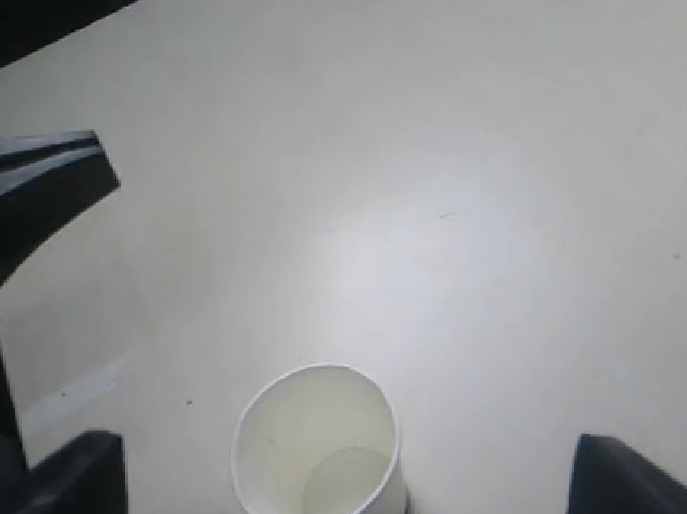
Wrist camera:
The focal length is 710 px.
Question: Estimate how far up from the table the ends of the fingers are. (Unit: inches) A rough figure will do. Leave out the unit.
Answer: 9

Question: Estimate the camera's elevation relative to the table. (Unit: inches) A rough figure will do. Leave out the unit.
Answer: 14

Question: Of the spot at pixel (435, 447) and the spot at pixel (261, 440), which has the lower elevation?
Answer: spot at pixel (435, 447)

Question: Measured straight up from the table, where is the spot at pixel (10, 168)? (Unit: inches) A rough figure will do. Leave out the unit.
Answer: 8

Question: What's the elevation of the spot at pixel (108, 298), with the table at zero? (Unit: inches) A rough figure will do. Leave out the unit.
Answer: 0

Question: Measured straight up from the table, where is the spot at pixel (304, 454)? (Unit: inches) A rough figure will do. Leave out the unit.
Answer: 1

